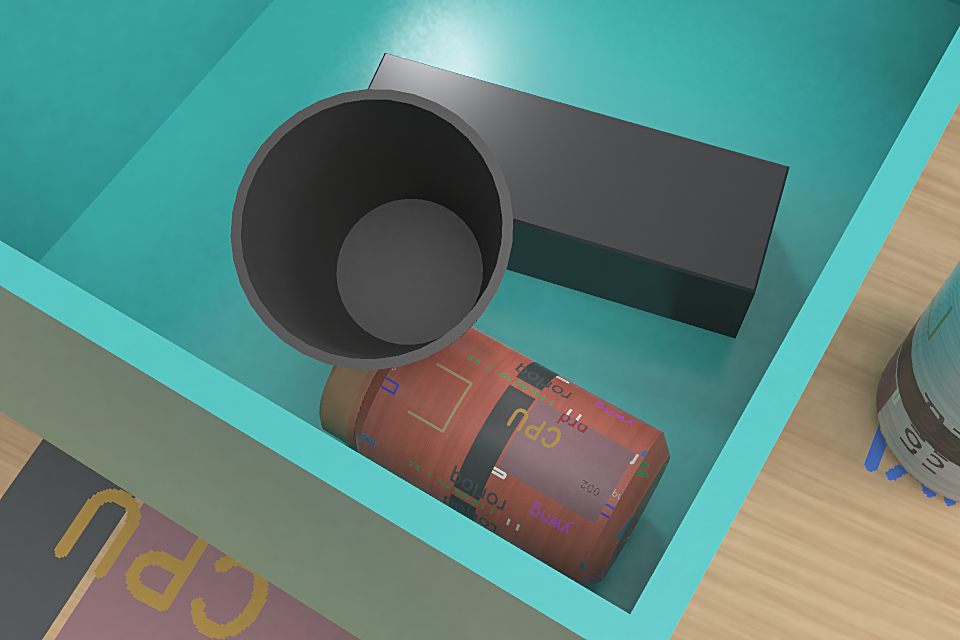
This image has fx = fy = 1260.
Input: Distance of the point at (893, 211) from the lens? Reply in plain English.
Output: 33.9 centimetres, roughly.
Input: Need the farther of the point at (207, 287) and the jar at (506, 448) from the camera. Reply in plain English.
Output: The point at (207, 287) is further away.
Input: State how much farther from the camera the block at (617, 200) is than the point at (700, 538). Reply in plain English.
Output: The block at (617, 200) is farther by 19.4 centimetres.
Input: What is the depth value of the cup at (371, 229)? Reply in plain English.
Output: About 43.6 centimetres from the camera.
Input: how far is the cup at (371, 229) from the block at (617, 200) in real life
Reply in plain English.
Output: It's about 10.7 centimetres.
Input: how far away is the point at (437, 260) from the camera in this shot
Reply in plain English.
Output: I'd estimate 43.3 centimetres.
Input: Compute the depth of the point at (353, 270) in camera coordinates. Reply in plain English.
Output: Roughly 43.5 centimetres from the viewpoint.
